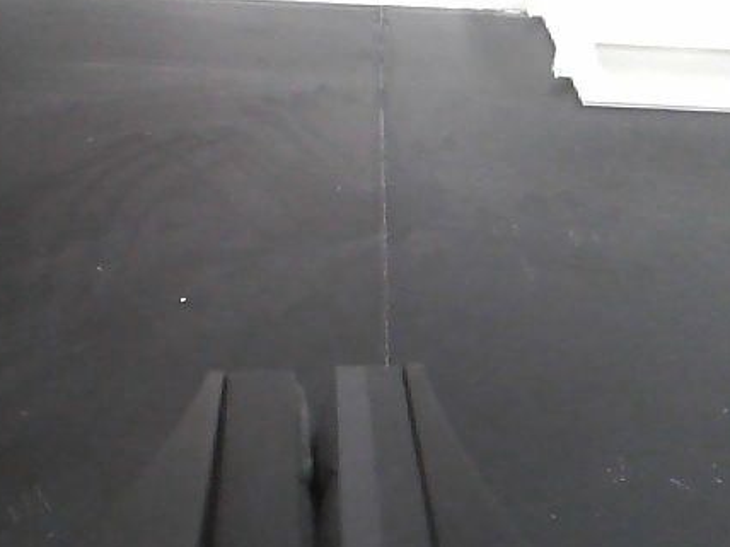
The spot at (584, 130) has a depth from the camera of 54.9cm.
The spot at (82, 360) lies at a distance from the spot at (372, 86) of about 32.3cm.
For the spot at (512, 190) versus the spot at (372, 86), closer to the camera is the spot at (512, 190).
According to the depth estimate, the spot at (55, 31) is 64.7cm from the camera.
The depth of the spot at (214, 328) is 36.7cm.
